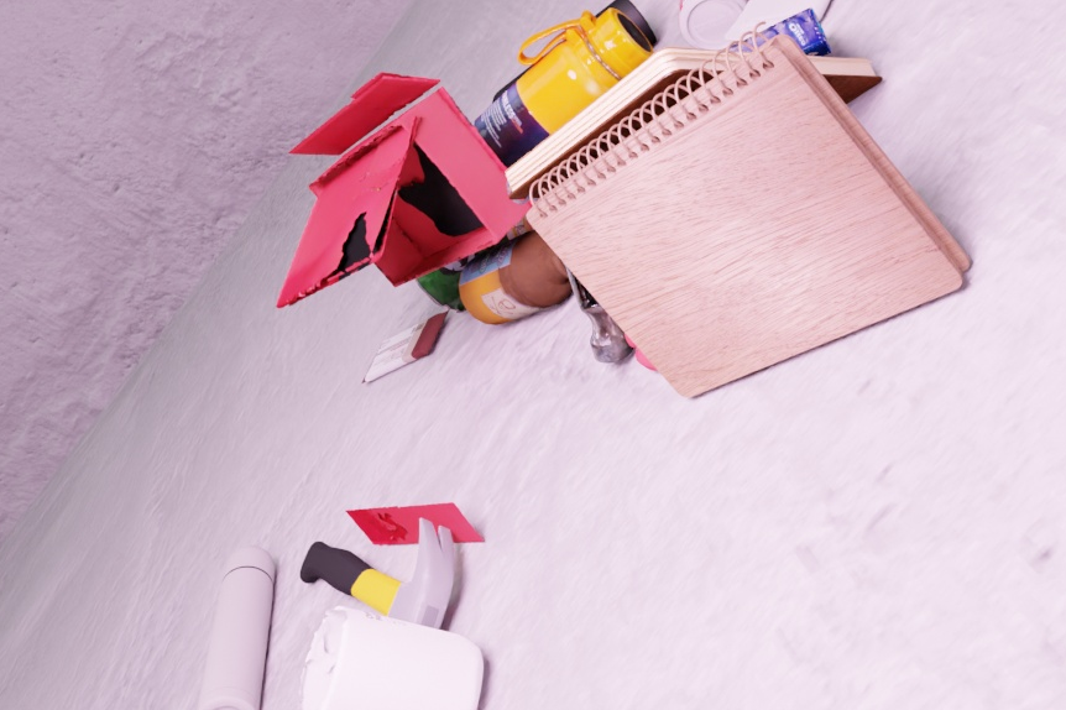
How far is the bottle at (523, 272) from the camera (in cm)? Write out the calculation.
Edge pixels: (463, 306), (560, 259)
Real size ≈ 9.4 cm
Size in pixels = sqrt((560 - 463)^2 + (306 - 259)^2) = 108 px
Focal length ≈ 1130 px
Depth = focal length * real size / size in pixels = 1130 * 9.4 / 108 = 98.4 cm
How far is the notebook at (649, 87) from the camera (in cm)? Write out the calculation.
Edge pixels: (506, 170), (871, 63)
Real size ≈ 25.0 cm
Size in pixels = sqrt((871 - 506)^2 + (170 - 63)^2) = 380 px
Depth = focal length * real size / size in pixels = 1130 * 25.0 / 380 = 74.3 cm
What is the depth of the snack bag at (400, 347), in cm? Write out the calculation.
Edge pixels: (362, 382), (447, 312)
Real size ≈ 12.1 cm
Size in pixels = sqrt((447 - 362)^2 + (382 - 312)^2) = 110 px
Depth = focal length * real size / size in pixels = 1130 * 12.1 / 110 = 124.3 cm
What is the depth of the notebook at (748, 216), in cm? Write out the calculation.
Edge pixels: (661, 90), (854, 333)
Real size ≈ 17.6 cm
Size in pixels = sqrt((854 - 661)^2 + (333 - 90)^2) = 310 px
Depth = focal length * real size / size in pixels = 1130 * 17.6 / 310 = 64.2 cm
